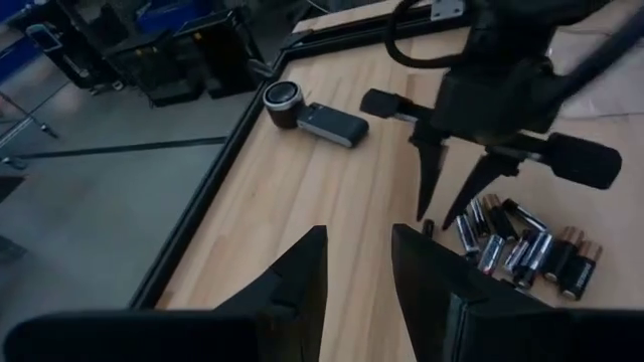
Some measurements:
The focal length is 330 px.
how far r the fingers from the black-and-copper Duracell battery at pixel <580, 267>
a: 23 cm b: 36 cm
a
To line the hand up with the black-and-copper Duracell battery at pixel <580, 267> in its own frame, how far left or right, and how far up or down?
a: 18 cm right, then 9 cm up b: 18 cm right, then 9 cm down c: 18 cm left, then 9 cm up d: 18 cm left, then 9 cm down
b
